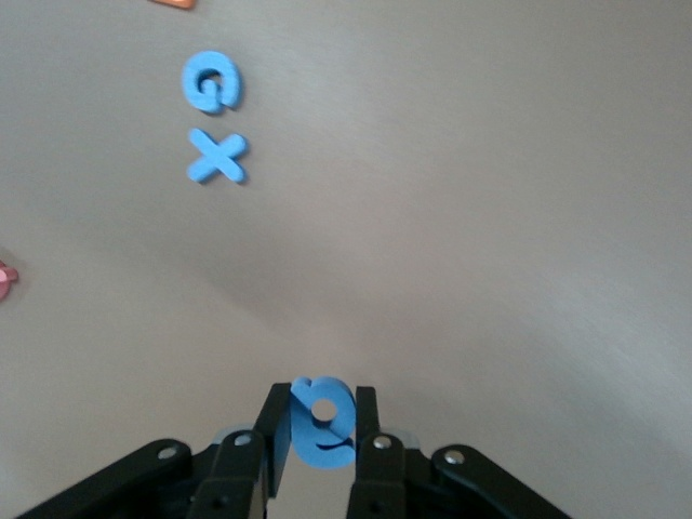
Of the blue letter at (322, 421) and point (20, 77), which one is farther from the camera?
point (20, 77)
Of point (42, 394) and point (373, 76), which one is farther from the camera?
point (42, 394)
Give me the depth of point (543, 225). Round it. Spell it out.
twenty-two centimetres
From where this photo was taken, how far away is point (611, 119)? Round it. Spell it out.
twenty-one centimetres
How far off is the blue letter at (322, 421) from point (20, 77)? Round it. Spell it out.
twenty-seven centimetres
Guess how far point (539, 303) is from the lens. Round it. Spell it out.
twenty-three centimetres
